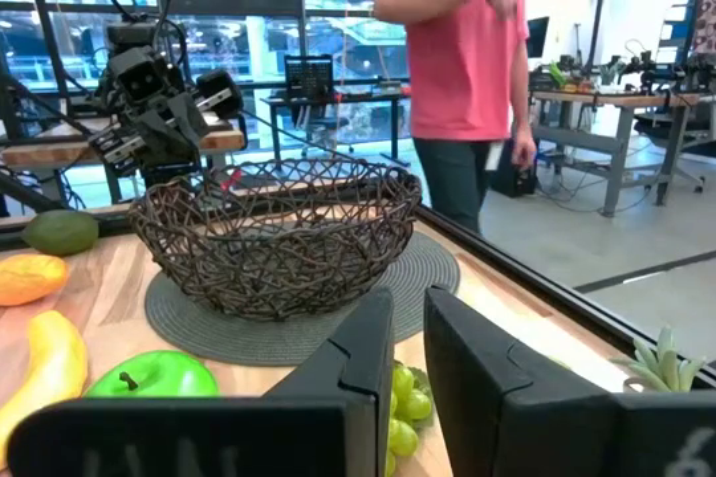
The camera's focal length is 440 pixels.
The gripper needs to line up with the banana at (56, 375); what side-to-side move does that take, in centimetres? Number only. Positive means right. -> -24.7
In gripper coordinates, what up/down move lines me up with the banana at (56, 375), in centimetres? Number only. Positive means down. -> 15.2
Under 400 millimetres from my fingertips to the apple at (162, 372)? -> Yep.
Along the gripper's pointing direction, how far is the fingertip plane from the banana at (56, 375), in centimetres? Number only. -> 16.3
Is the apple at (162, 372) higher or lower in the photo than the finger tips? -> Lower.
